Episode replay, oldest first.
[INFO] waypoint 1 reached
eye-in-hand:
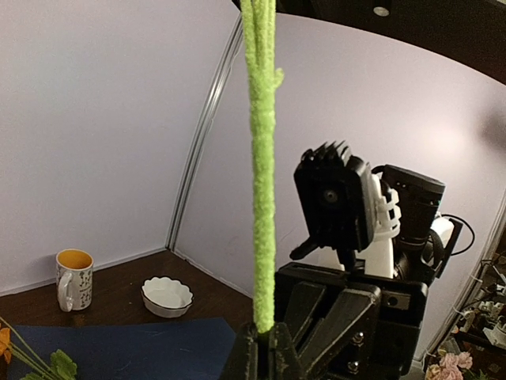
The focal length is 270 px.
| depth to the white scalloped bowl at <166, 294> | 664 millimeters |
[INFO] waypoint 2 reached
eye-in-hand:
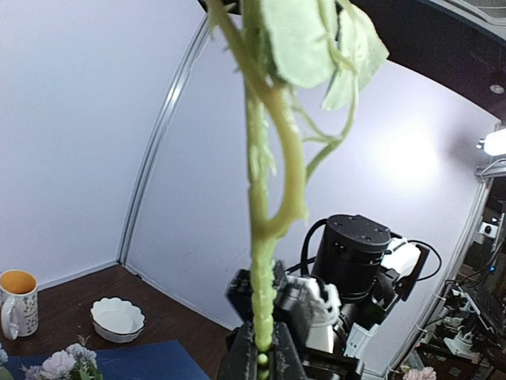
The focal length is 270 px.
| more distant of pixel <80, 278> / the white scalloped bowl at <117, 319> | pixel <80, 278> |
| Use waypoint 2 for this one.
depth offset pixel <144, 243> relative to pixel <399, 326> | 233 millimeters |
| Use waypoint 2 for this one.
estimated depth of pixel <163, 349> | 542 millimeters |
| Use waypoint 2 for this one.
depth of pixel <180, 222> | 839 millimeters |
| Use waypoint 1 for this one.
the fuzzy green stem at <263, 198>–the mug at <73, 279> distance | 557 millimeters |
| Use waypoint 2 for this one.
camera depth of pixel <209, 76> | 805 millimeters |
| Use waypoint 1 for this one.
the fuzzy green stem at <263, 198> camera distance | 84 millimeters |
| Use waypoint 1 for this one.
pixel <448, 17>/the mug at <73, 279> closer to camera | the mug at <73, 279> |
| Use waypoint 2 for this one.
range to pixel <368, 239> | 198 millimeters |
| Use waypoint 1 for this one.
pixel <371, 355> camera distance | 139 millimeters |
